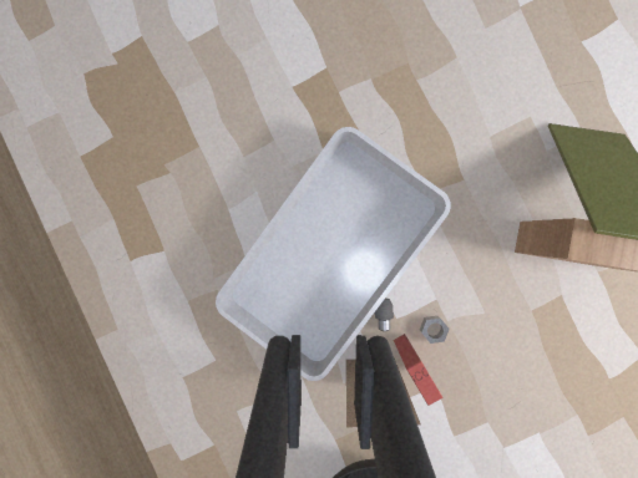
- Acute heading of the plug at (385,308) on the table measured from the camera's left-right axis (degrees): 88
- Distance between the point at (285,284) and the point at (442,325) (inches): 6.9
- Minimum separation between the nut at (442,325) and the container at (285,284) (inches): 2.2
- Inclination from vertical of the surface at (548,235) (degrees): 0
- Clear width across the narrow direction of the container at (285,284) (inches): 5.0
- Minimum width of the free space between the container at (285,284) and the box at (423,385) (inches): 1.7
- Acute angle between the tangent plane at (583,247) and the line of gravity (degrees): 90
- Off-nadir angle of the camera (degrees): 4
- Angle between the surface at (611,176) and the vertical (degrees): 46
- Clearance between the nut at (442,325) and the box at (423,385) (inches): 0.6
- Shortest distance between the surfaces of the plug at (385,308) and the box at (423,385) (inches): 0.6
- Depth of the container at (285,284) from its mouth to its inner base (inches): 1.8
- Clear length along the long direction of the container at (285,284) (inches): 8.7
